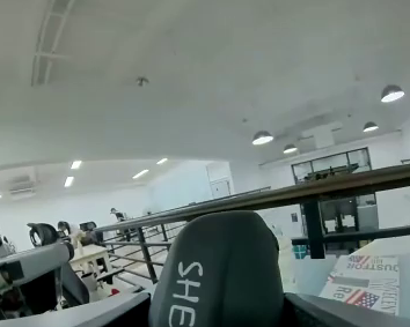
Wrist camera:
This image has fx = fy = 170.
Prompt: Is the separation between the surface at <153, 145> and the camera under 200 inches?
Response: yes

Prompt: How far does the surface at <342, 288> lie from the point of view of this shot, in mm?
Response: 255 millimetres

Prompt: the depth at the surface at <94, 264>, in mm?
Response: 2424 millimetres

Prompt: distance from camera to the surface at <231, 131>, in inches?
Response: 234.5 inches

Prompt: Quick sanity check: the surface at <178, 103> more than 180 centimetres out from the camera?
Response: yes

